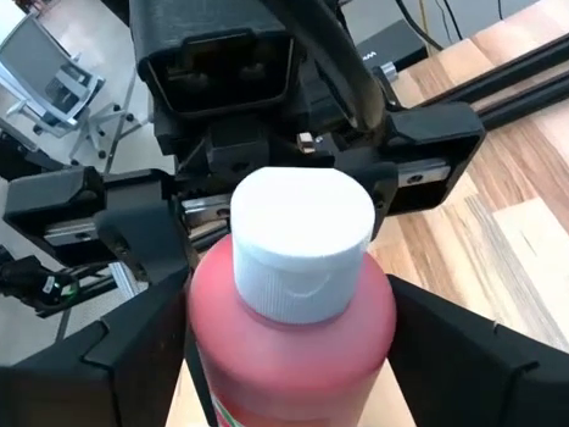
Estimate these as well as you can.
true width of the cap: 24 mm
estimated 3D distance, the bottle at <290, 304> to the cap at <301, 208>: 19 mm
